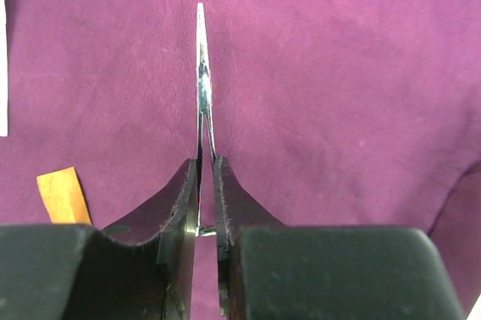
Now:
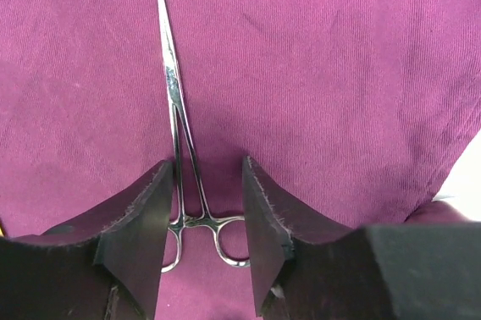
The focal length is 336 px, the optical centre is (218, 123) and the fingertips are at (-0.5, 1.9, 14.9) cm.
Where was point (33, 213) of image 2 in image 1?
[111, 173]
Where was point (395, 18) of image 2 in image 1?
out of view
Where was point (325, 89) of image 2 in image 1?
[387, 55]
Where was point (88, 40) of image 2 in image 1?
[177, 9]
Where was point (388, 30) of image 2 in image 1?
[443, 2]
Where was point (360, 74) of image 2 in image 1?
[418, 43]
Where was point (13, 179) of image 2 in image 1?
[96, 139]
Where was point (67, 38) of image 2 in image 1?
[158, 8]
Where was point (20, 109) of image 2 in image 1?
[109, 73]
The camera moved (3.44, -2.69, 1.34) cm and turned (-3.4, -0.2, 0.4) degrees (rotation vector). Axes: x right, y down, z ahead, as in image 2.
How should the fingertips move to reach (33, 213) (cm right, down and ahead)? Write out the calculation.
In image 1: (111, 173)
Lens distortion: small
With the camera's turn undone = (111, 173) rotated by (3.4, 0.2, -0.4) degrees = (113, 153)
Shift in x = 113 - 33 = 80 px
Pixels from centre = 113 - 218 = -105 px
Depth = (focal length * move right - pixels from centre * move ahead) / shift = (336 * 3.44 - (-105) * 1.34) / 80 = (1155.84 - (-140.7)) / 80 = 1296.54 / 80 = 16.2 cm
Right of the camera = (x - centre x) * depth / focal length = (33 - 218) * 16.2 / 336 = -8.9 cm
Down from the camera = (y - centre y) * depth / focal length = (213 - 123) * 16.2 / 336 = 4.3 cm
Offset = (right, down, depth) - fingertips = (-8.9, 4.3, 16.2) - (-0.5, 1.9, 14.9) = (-8.4, 2.4, 1.3) cm
Would the fingertips close on that exact spot? no
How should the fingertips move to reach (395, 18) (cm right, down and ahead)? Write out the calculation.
In image 1: out of view, so can't triangulate
Depth: about 13.2 cm
Right of the camera: about 7.1 cm
Down from the camera: about -4.2 cm
Offset = (right, down, depth) - fingertips = (7.1, -4.2, 13.2) - (-0.5, 1.9, 14.9) = (7.6, -6.1, -1.7) cm
Would the fingertips close on that exact spot? no
